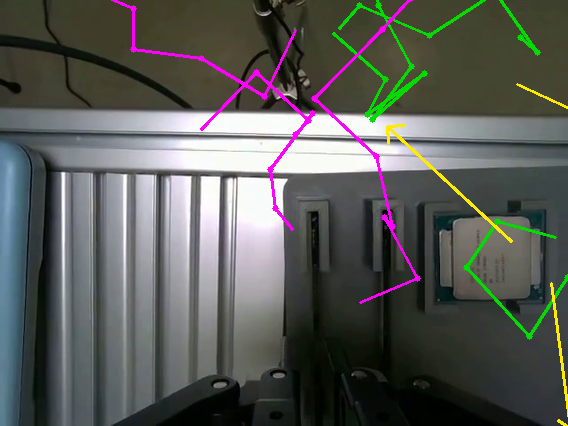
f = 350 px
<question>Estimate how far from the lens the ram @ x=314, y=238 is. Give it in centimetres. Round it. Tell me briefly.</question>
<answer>Estimated at 18 cm.</answer>
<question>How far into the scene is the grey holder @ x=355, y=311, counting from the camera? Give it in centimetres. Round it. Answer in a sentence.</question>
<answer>The camera is 19 cm from the grey holder @ x=355, y=311.</answer>
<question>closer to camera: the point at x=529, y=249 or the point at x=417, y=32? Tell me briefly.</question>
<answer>The point at x=529, y=249, by the look of it.</answer>
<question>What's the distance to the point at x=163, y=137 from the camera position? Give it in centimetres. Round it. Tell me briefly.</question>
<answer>Around 21 cm.</answer>
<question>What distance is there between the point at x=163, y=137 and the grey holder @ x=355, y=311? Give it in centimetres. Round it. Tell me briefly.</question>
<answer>Best guess: 15 cm.</answer>
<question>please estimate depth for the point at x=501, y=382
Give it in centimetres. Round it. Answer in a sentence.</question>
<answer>Its depth is about 19 cm.</answer>
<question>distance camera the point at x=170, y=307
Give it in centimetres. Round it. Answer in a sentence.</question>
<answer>It's roughly 21 cm from the lens.</answer>
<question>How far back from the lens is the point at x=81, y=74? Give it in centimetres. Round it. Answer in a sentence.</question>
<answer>I'd estimate 109 cm.</answer>
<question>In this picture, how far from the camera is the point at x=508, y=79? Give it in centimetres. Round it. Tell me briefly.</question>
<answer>Around 100 cm.</answer>
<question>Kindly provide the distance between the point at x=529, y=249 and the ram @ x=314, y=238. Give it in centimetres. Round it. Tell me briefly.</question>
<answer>11 cm</answer>
